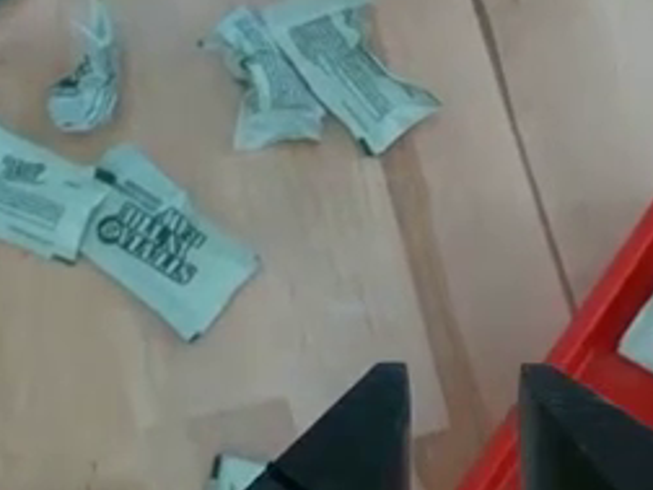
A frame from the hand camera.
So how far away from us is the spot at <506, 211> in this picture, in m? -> I'd say 0.258 meters.
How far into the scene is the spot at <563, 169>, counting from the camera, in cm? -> Depth: 26.1 centimeters.
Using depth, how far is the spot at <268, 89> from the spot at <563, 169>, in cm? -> 9.5 centimeters or so.
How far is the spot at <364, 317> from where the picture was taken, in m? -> Somewhere near 0.249 meters.
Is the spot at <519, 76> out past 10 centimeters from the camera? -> yes
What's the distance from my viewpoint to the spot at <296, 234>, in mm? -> It's about 257 millimeters away.
